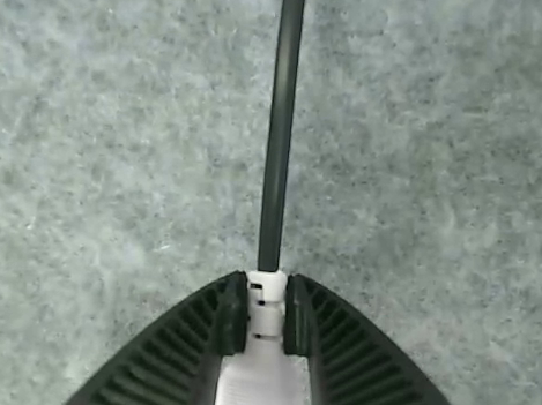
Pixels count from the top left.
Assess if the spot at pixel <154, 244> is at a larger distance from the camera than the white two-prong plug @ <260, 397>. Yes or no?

yes

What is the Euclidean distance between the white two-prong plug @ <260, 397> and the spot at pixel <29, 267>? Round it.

Around 0.07 m, point to point.

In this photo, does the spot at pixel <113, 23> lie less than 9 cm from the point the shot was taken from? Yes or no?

no

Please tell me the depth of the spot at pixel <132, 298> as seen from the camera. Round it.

It's 0.15 m away.

